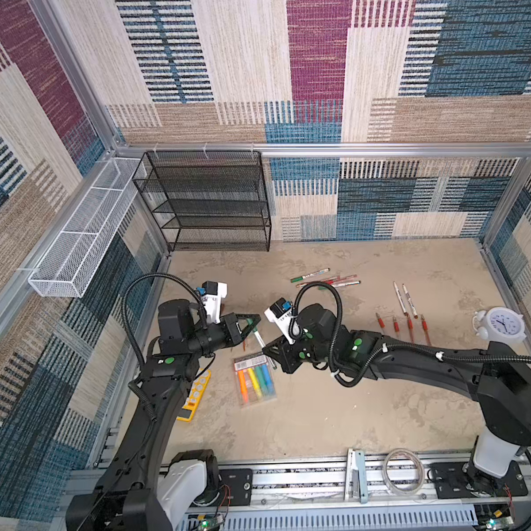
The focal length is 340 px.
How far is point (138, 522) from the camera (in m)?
0.380
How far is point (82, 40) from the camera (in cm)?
75.8
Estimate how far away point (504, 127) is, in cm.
93.6
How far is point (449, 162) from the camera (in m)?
1.026
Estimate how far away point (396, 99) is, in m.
0.871
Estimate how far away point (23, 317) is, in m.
0.659
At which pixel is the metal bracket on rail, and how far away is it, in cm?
(355, 484), 73.3 cm
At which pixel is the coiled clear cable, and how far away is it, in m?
(407, 451), 0.779 m
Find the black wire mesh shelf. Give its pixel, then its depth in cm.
(200, 201), 111.3 cm
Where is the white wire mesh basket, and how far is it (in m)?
(69, 264), 0.719 m
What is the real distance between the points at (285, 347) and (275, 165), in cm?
59.5
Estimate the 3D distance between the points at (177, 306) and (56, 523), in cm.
56.2
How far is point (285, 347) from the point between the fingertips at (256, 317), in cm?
13.4
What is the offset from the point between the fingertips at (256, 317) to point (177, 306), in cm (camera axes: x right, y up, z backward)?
-12.2, 4.0, 15.6
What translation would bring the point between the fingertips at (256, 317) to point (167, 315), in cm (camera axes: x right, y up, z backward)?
-12.7, 2.6, 18.7
